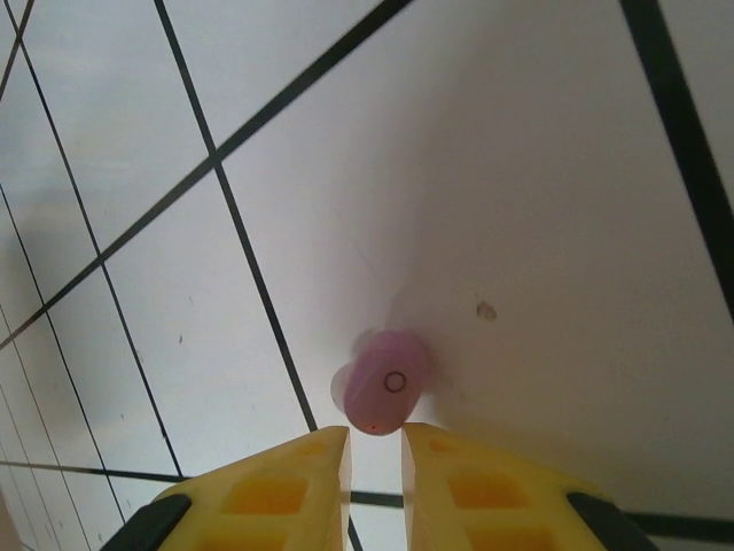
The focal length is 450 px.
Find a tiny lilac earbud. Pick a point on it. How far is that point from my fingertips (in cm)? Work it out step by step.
Where the fingertips would meet: at (376, 447), depth ≈ 9.3 cm
Tiny lilac earbud: at (384, 396), depth ≈ 9.1 cm
Forward = object depth - fingertip depth = 9.1 - 9.3 = -0.2 cm
Right of the fingertips ≈ 0.2 cm
Down from the fingertips ≈ -1.1 cm
Total distance = sqrt(forward^2 + right^2 + down^2) = sqrt((-0.2)^2 + 0.2^2 + (-1.1)^2) = 1.1 cm
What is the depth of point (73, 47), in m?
0.163
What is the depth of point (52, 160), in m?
0.200
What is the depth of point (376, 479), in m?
0.114
